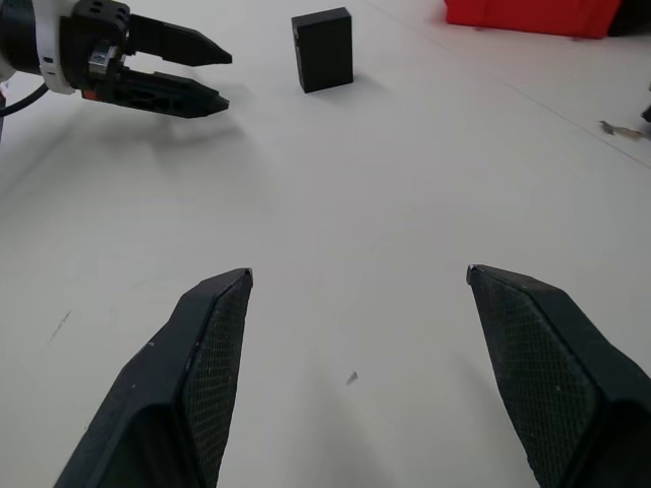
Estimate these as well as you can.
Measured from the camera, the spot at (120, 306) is 21 centimeters away.
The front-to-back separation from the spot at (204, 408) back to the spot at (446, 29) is 33 centimeters.
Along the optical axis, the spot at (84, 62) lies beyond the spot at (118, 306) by 5 centimeters.
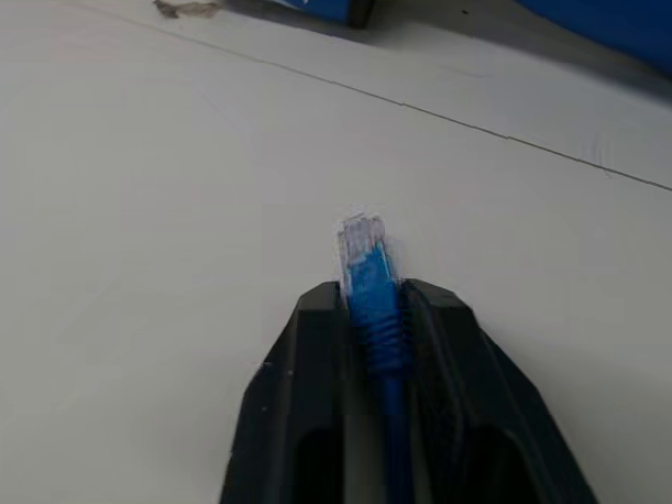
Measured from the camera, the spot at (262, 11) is 19 centimeters away.
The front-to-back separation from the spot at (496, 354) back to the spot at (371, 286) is 3 centimeters.
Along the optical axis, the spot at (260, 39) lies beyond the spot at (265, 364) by 10 centimeters.
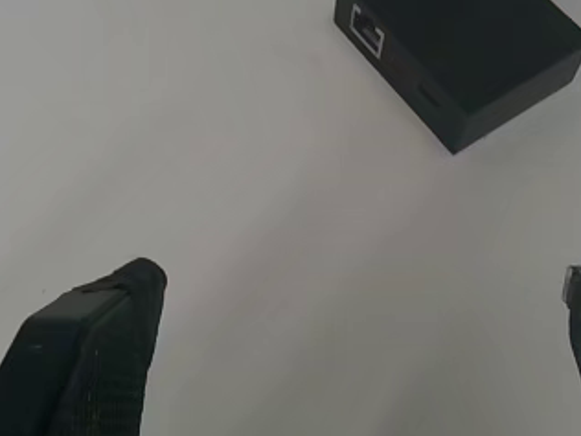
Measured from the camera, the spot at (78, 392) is 7 centimeters away.
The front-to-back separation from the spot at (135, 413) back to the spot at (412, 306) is 8 centimeters.
